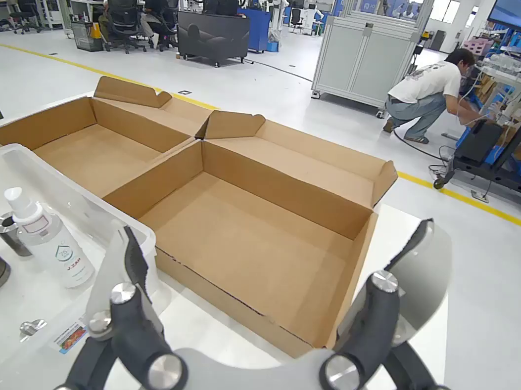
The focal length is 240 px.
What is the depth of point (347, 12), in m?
2.12
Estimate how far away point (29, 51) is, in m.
3.26
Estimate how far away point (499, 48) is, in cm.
280.6
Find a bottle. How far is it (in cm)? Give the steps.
Position in the image: (45, 234)
Endpoints: (29, 249), (62, 221)
Size in pixels = sqrt((62 - 29)^2 + (249 - 221)^2) = 43 px
Physical size: about 4.0 cm
Depth = focal length * physical size / size in pixels = 240 * 4.0 / 43 = 22.3 cm
